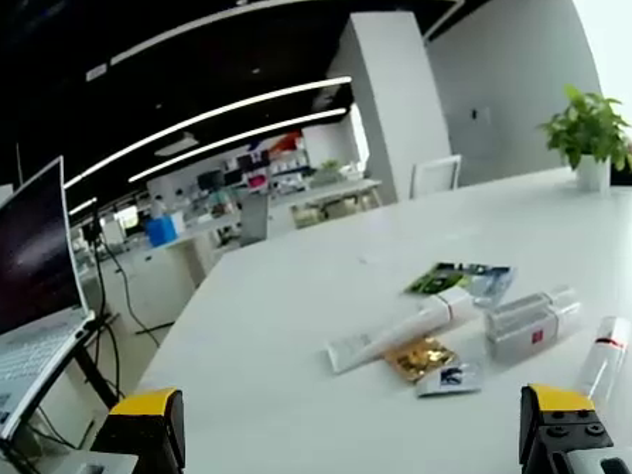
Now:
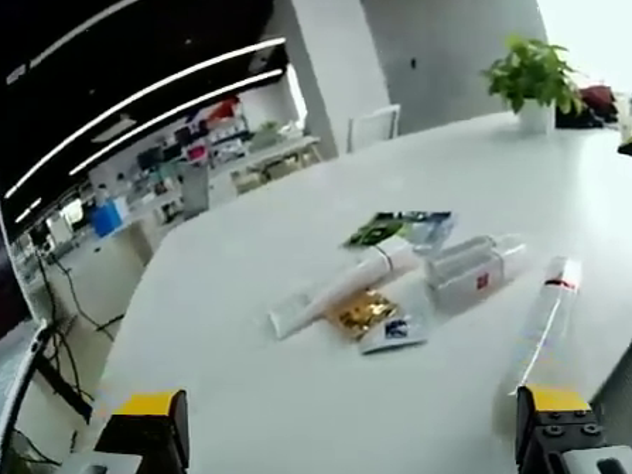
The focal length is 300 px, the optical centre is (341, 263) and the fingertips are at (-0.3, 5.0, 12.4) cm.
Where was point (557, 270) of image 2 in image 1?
[607, 329]
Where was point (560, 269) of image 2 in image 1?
[610, 328]
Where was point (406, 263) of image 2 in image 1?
[466, 314]
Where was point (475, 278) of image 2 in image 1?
[531, 333]
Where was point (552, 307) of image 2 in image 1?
[600, 364]
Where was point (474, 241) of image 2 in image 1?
[531, 298]
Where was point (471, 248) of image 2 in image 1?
[528, 304]
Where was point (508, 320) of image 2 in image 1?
[559, 374]
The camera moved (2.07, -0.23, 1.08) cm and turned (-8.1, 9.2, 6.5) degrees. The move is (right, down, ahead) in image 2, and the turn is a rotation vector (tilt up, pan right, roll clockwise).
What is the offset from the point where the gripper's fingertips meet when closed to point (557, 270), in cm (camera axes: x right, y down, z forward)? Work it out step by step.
Match in image 1: (607, 329)
Lens distortion: too large to triangulate
Depth by eye ~ 22.4 cm
Right of the camera ~ 19.8 cm
Down from the camera ~ 0.6 cm
Offset = (right, down, depth) - fingertips = (19.8, 0.6, 22.4) - (-0.3, 5.0, 12.4) = (20.1, -4.4, 10.0) cm
Between the fingers? no
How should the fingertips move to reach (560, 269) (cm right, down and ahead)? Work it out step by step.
Match in image 1: (610, 328)
Lens distortion: too large to triangulate
Depth by eye ~ 22.3 cm
Right of the camera ~ 20.2 cm
Down from the camera ~ 0.5 cm
Offset = (right, down, depth) - fingertips = (20.2, 0.5, 22.3) - (-0.3, 5.0, 12.4) = (20.5, -4.5, 9.9) cm
Between the fingers? no
